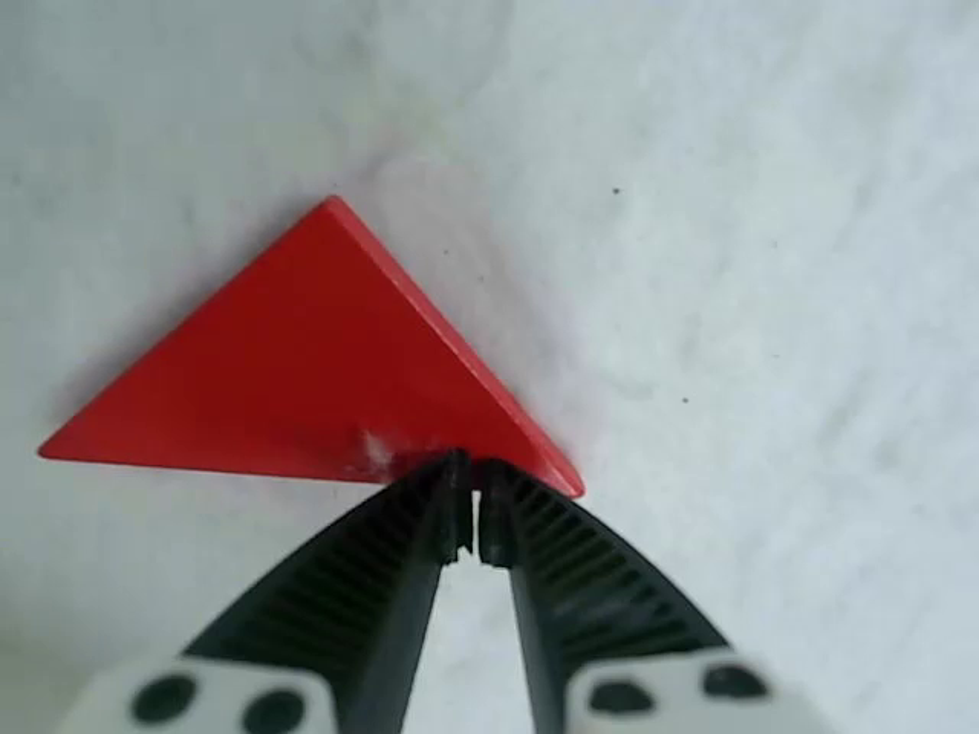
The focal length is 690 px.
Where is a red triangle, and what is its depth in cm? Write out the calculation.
Pixel: (308, 369)
Edges: (310, 477), (331, 198)
Span in pixels = √((331 - 310)² + (477 - 198)²) = 280 px
Actual span ≈ 4.8 cm
Depth = focal length × actual span / span in pixels = 690 × 4.8 / 280 = 11.8 cm
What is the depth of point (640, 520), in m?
0.136
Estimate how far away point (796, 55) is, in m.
0.110
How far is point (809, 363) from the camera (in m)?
0.127
